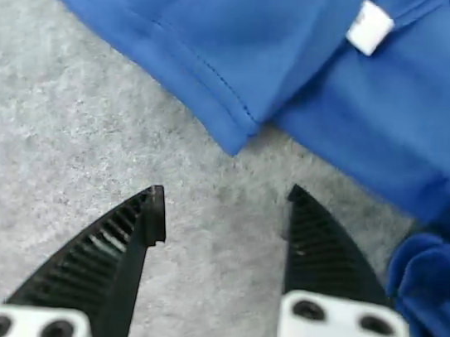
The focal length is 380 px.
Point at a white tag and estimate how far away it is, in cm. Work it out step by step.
Position in the image: (369, 27)
Edge pixels: (356, 18), (383, 39)
Apparent size = √((383 − 356)² + (39 − 18)²) = 34 px
Physical size ≈ 1.1 cm
Depth = focal length × physical size / apparent size = 380 × 1.1 / 34 = 12.3 cm
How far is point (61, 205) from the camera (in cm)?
16.2
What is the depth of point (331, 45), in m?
0.13
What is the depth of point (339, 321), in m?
0.07
